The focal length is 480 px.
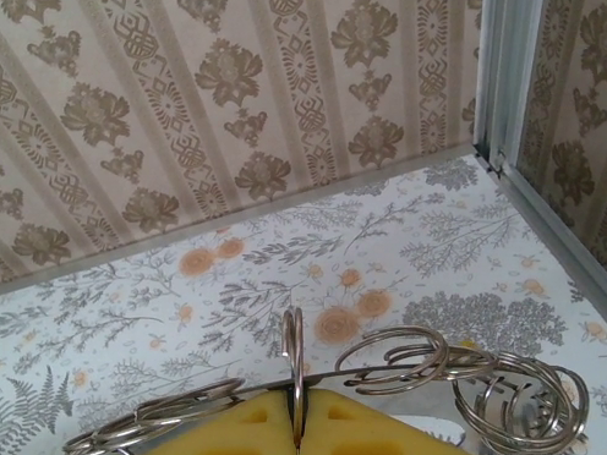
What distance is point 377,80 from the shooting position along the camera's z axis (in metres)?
0.522

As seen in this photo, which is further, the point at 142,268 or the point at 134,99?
the point at 142,268

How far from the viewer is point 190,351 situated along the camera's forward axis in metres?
0.452

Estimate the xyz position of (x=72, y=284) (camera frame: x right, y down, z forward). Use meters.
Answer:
(-0.269, 0.066, 0.545)

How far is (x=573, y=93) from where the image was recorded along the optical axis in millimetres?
450

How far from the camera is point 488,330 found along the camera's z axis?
41.1 centimetres

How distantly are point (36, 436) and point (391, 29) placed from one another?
515mm

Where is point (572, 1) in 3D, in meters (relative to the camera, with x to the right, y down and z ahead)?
(0.230, -0.194, 0.415)

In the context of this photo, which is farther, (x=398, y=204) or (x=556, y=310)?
(x=398, y=204)

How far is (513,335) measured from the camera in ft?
1.324

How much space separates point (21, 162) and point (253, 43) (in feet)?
0.898

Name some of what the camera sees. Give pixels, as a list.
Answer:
- keyring [293,350]

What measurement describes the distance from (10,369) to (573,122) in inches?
24.12

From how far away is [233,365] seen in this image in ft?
1.425

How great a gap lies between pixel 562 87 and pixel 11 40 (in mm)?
510

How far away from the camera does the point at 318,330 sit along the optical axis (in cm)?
44.2

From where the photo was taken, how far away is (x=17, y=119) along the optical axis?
18.15 inches

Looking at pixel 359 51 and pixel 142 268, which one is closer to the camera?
pixel 359 51
